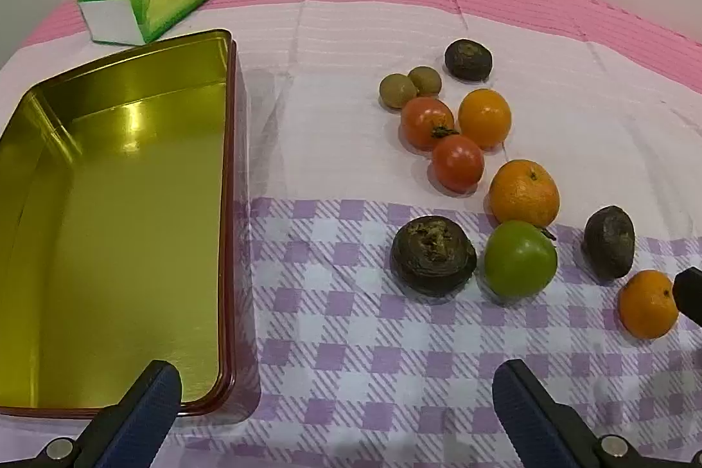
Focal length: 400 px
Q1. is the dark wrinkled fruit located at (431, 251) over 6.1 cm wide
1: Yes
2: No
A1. 2

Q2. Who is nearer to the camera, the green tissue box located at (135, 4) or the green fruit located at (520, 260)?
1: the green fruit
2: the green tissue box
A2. 1

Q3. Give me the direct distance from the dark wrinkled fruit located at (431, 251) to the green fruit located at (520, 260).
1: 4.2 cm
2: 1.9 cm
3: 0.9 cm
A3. 1

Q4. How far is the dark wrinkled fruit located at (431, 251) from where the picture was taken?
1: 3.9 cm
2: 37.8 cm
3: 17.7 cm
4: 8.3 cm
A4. 3

